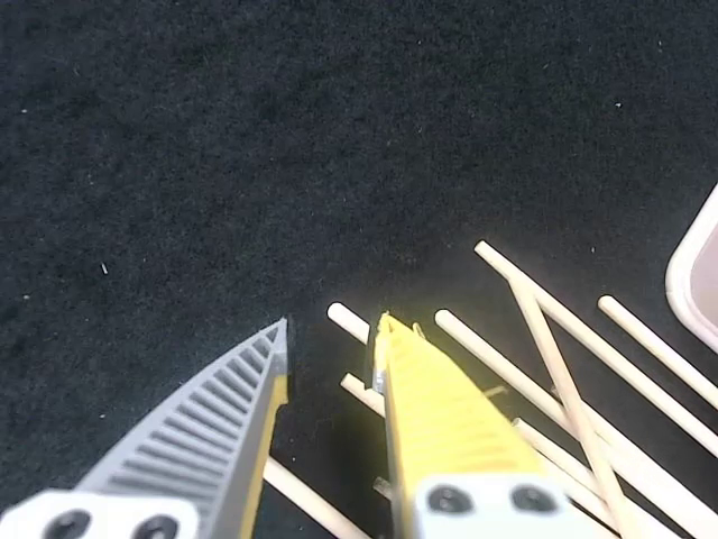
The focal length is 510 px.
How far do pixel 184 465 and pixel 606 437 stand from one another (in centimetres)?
14.3

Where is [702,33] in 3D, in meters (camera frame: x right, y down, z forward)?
(0.148, -0.095, 0.210)

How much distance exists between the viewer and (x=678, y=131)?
198 millimetres

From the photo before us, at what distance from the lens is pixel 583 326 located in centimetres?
17.3

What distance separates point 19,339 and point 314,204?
0.319ft

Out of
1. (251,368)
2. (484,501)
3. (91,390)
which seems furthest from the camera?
(91,390)

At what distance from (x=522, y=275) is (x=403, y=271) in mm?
41

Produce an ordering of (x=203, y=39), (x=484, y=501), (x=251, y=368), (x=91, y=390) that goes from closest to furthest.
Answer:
(x=484, y=501) → (x=251, y=368) → (x=91, y=390) → (x=203, y=39)

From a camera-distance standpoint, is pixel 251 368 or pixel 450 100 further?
pixel 450 100

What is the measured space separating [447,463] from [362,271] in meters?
0.090

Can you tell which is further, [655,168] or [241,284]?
[655,168]

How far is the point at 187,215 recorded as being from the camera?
0.164 m

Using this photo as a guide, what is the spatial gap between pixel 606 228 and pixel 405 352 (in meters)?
0.109

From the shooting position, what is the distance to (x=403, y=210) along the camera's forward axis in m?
0.175

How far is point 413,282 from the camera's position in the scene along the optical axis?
0.171 m

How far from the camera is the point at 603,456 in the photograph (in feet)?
0.545

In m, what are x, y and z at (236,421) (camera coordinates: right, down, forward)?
(-0.021, 0.030, 0.096)

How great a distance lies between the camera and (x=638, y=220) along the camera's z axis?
0.188 meters

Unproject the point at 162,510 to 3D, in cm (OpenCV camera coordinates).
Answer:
(-2.5, 3.3, 6.9)

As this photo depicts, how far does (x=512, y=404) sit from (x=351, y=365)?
2.15 inches

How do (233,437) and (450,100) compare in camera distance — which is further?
(450,100)

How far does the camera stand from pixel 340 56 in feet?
0.601

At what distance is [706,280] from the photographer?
0.182 m
